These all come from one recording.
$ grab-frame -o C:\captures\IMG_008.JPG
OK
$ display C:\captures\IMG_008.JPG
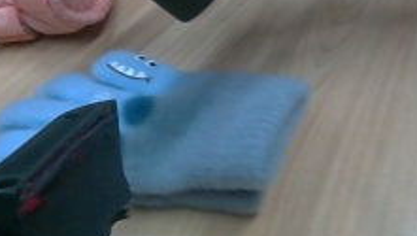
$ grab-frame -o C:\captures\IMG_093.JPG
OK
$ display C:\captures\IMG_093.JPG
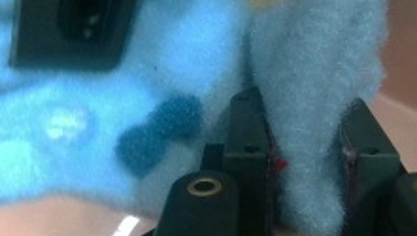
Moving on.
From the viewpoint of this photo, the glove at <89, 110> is 107mm away.
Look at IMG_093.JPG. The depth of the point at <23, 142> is 109mm.
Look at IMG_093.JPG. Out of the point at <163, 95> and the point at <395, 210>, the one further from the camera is the point at <163, 95>.
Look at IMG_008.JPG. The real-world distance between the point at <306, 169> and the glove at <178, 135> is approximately 58mm.
